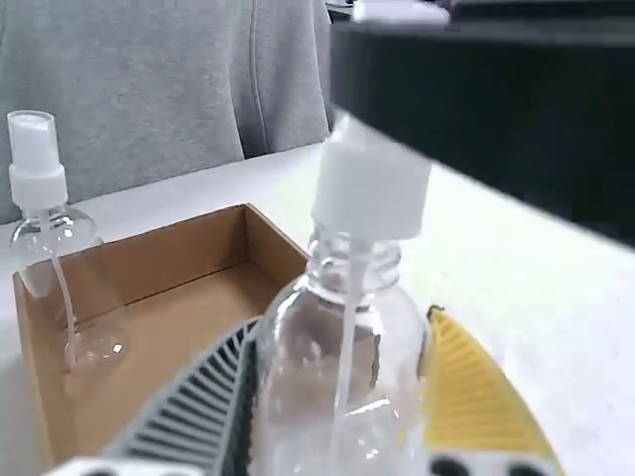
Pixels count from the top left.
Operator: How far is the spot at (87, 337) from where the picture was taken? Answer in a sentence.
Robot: The camera is 26.9 cm from the spot at (87, 337).
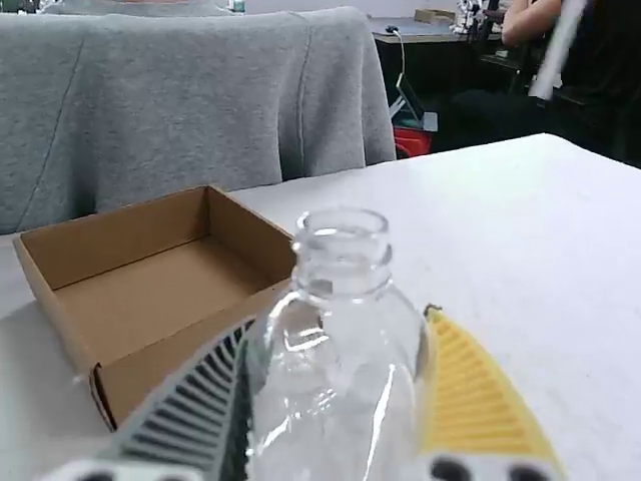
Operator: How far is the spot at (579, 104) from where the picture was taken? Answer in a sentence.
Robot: The camera is 140.6 cm from the spot at (579, 104).
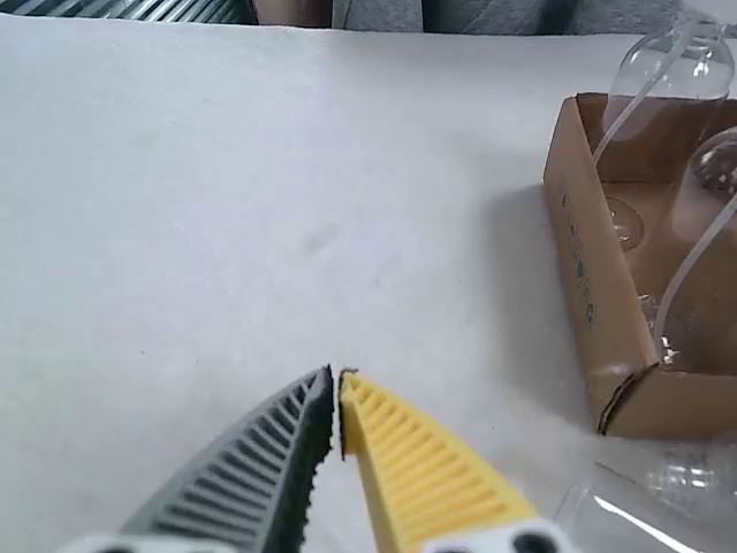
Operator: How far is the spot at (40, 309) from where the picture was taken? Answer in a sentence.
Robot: The camera is 30.9 cm from the spot at (40, 309).
